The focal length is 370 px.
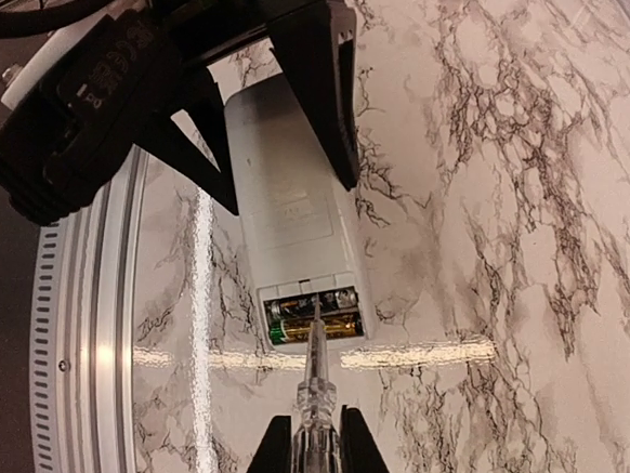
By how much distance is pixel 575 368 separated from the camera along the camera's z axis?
266mm

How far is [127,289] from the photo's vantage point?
300mm

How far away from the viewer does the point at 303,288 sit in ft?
0.532

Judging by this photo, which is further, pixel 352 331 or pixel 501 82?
pixel 501 82

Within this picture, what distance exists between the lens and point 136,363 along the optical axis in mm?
282

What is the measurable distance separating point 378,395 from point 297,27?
25.7 centimetres

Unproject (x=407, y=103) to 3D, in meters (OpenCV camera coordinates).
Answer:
(0.091, -0.130, 0.342)

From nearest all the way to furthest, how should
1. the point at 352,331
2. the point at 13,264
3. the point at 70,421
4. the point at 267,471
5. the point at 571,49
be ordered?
the point at 267,471, the point at 352,331, the point at 70,421, the point at 13,264, the point at 571,49

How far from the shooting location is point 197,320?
0.291 metres

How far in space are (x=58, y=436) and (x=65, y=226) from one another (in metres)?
0.209

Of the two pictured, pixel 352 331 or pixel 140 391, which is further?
pixel 140 391

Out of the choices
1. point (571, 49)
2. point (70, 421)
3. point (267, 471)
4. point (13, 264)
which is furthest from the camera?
point (571, 49)

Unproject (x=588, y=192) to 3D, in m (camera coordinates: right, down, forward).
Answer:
(0.281, -0.046, 0.311)

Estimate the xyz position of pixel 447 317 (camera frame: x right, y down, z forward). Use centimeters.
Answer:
(10.8, 6.5, 28.5)

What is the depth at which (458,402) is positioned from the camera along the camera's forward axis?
266 mm

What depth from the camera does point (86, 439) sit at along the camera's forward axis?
10.26 inches

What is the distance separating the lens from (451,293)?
29.1 centimetres

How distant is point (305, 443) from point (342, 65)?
0.143 m

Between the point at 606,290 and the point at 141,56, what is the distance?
39.6cm

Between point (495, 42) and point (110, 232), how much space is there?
0.467 meters

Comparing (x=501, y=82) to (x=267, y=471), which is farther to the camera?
(x=501, y=82)

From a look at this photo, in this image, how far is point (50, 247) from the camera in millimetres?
313

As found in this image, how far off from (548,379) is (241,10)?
34.0 cm
